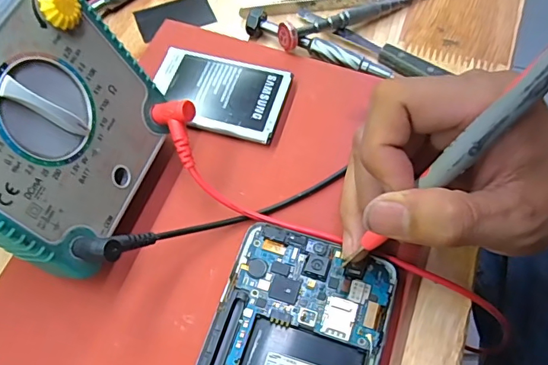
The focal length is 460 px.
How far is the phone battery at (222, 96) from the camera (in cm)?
27.4
